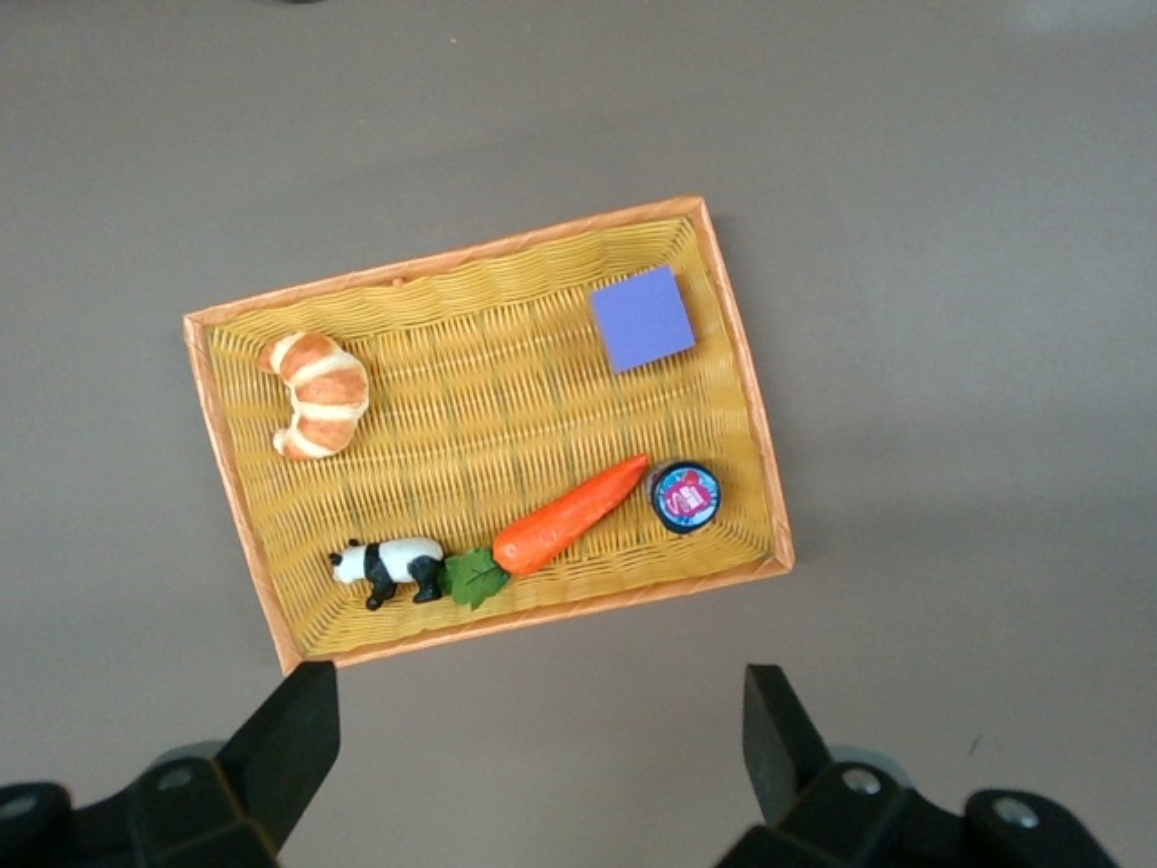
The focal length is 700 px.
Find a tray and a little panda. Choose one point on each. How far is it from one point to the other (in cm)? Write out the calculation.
Tray: at (499, 405), depth ≈ 56.9 cm
Little panda: at (395, 561), depth ≈ 54.5 cm
Offset across the image ≈ 14.5 cm
Depth offset = 56.9 - 54.5 = 2.4 cm
Straight-line distance = sqrt(offset across the image^2 + depth offset^2) = sqrt(14.5^2 + 2.4^2) = 14.7 cm
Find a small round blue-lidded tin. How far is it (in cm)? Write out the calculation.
Location: (684, 489)
Edges: (649, 497), (720, 497)
Size in pixels = 720 - 649 = 71 px
True size ≈ 4.9 cm
Depth = focal length * true size / size in pixels = 700 * 4.9 / 71 = 48.3 cm
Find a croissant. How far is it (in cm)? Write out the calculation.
Location: (328, 380)
Edges: (306, 333), (328, 455)
Size in pixels = sqrt((328 - 306)^2 + (455 - 333)^2) = 124 px
True size ≈ 9.5 cm
Depth = focal length * true size / size in pixels = 700 * 9.5 / 124 = 53.6 cm
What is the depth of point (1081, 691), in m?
0.579
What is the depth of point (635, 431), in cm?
56.6
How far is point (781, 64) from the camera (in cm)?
55.6
